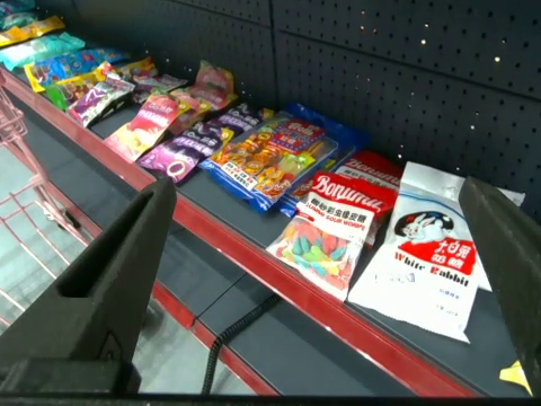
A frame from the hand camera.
Comparing how far the surface at (292, 174) and the surface at (219, 329) are from the camera, the farther is the surface at (219, 329).
Comparing how far the surface at (330, 64) and the surface at (73, 38) are from the camera, the farther is the surface at (73, 38).
Comparing how far the surface at (161, 329) and the surface at (27, 237) are from the camera, the farther is the surface at (27, 237).
Measured point to point, the surface at (330, 64) and the surface at (2, 56) are 93 centimeters apart.
